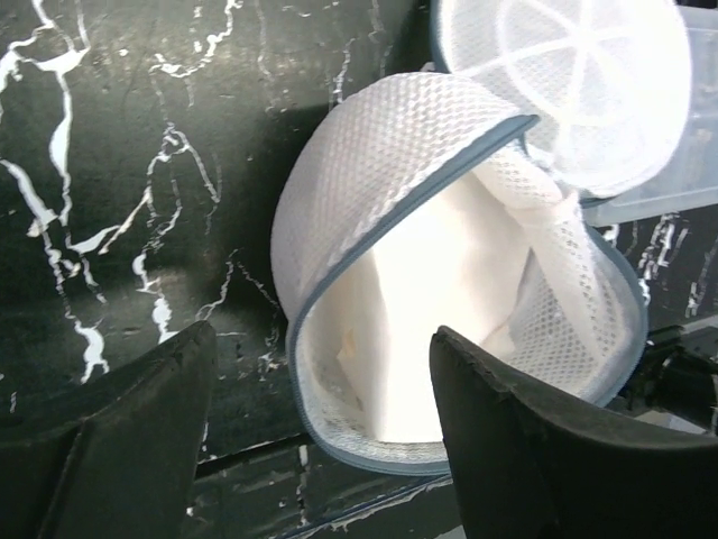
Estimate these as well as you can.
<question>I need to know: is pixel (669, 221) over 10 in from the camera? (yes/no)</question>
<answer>Yes</answer>
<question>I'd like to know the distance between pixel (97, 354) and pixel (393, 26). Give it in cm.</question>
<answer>22.5 cm</answer>
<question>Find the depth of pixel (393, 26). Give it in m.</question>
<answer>0.261 m</answer>
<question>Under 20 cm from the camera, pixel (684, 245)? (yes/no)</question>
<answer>No</answer>
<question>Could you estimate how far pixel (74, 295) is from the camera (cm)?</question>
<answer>20.9 cm</answer>
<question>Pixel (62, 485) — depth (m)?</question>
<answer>0.060 m</answer>
